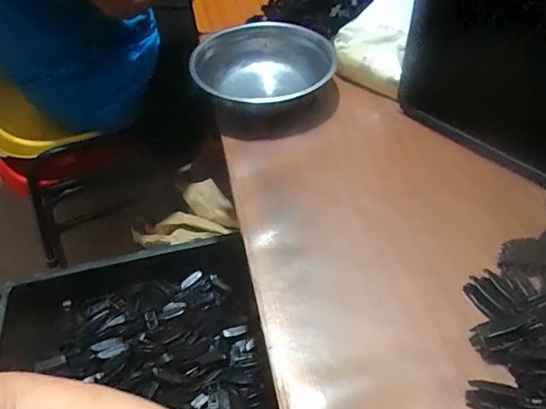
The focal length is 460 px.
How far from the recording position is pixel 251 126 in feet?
2.306

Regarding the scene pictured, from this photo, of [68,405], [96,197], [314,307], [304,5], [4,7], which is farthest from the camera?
[96,197]

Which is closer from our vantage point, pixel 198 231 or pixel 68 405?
pixel 68 405

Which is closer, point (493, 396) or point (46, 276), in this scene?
point (493, 396)

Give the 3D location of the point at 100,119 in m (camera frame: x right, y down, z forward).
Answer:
(-0.401, -0.199, 1.078)

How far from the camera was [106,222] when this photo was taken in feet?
3.698

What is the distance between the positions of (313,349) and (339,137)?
0.325 m

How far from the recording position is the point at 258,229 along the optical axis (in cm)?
52.5

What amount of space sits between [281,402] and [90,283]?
0.625m

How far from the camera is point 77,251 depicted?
1151mm

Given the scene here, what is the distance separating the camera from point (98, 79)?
0.963 metres

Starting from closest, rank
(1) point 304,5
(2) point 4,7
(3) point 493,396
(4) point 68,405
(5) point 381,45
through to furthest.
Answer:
(4) point 68,405 < (3) point 493,396 < (5) point 381,45 < (2) point 4,7 < (1) point 304,5

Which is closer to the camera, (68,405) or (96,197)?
(68,405)

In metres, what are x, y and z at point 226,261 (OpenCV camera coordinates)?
(-0.092, 0.113, 0.921)

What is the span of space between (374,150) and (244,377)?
0.424m

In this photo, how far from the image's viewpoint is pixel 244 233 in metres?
0.520

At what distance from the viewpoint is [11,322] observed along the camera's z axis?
86.8 cm

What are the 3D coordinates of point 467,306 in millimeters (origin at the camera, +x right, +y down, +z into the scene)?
(191, 100, 456)

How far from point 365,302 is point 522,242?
0.590ft

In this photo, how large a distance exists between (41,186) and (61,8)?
1.344 ft

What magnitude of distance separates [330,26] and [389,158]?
13.31 inches

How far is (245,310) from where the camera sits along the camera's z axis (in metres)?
0.861

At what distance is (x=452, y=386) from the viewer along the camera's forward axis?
0.402 m
